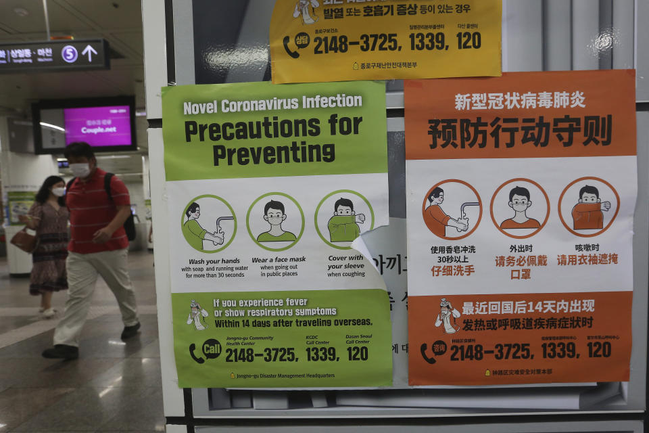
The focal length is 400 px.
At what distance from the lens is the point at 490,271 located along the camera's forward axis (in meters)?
1.19

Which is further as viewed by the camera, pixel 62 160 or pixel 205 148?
pixel 62 160

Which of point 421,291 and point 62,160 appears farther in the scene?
point 62,160

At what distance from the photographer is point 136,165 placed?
59.8ft

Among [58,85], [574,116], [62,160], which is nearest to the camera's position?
[574,116]

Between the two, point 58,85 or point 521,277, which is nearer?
point 521,277

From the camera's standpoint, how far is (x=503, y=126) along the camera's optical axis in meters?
1.17

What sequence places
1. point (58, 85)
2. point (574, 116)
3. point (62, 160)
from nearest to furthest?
point (574, 116) → point (58, 85) → point (62, 160)

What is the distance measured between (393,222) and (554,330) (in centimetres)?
58

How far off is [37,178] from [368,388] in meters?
10.9

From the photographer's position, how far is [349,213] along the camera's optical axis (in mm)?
1199

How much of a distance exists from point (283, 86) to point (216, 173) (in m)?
0.33

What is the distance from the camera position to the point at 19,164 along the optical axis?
9.16 meters

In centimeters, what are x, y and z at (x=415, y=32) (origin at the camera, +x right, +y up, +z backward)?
(27, 54, -118)

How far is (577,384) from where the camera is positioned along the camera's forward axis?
122 cm

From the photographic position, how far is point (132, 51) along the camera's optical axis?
6.12 metres

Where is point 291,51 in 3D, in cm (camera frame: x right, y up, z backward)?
(-10, 50, -120)

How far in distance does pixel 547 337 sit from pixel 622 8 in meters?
0.99

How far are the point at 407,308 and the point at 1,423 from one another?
3034 mm

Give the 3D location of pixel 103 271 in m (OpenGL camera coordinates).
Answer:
(-2.11, -0.53, -3.83)

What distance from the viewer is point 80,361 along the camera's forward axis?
372 cm

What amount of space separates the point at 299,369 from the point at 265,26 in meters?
1.06

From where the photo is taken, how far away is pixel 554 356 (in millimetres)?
1203
